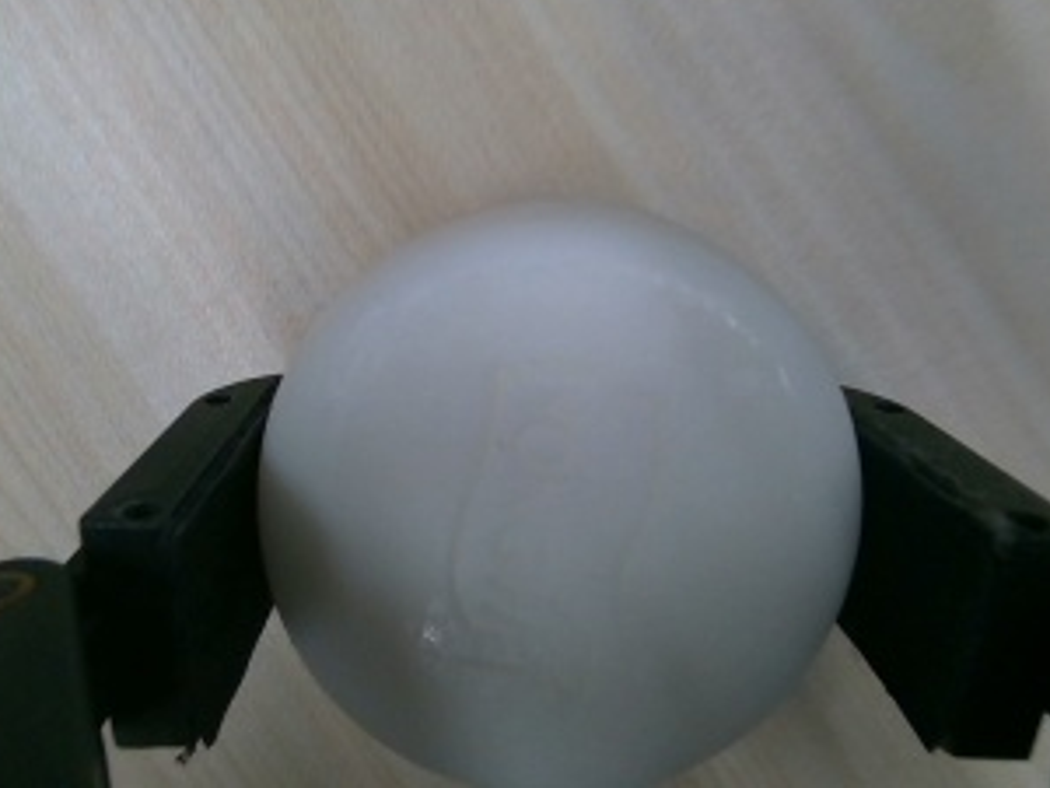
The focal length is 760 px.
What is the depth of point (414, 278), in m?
0.073
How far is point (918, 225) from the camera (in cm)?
11.4
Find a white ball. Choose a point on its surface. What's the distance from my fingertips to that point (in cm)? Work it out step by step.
Where the fingertips would meet: at (524, 411), depth ≈ 11.2 cm
White ball: at (561, 499), depth ≈ 7.1 cm
Ahead = object depth - fingertip depth = 7.1 - 11.2 = -4.1 cm
Right of the fingertips ≈ 0.0 cm
Down from the fingertips ≈ 0.6 cm
Distance = sqrt(ahead^2 + right^2 + down^2) = sqrt((-4.1)^2 + 0.0^2 + 0.6^2) = 4.1 cm
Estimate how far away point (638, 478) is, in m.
0.071
